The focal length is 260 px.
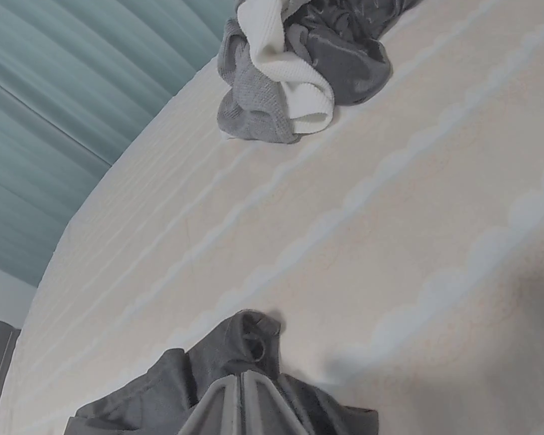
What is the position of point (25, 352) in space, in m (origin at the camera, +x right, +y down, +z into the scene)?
(-0.725, 0.392, 0.499)

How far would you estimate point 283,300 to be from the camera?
150 mm

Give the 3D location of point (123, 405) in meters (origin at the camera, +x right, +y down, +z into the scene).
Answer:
(-0.110, 0.142, 0.147)

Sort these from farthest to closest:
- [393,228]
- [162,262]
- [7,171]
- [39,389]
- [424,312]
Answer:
[7,171]
[39,389]
[162,262]
[393,228]
[424,312]

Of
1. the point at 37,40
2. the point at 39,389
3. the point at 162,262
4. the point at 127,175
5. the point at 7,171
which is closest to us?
the point at 162,262

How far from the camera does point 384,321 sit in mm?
111

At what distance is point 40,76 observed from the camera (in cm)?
100.4

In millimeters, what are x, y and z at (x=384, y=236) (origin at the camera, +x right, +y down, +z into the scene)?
(61, 9, 136)

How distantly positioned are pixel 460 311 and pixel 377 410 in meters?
0.05

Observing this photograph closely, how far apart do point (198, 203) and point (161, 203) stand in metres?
0.11

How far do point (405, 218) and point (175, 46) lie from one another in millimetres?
1487

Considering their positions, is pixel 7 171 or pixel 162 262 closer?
pixel 162 262

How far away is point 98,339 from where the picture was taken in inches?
10.22

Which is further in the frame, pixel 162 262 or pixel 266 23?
pixel 162 262

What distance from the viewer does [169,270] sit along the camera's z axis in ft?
0.80

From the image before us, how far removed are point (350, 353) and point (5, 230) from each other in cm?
244.9

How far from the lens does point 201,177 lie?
0.32 meters

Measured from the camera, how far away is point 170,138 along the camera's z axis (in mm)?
575

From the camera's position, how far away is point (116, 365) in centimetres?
20.7

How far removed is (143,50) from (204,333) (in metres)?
1.50

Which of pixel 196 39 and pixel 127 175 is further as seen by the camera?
pixel 196 39

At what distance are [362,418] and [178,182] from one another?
0.35 m

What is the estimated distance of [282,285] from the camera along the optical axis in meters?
0.16
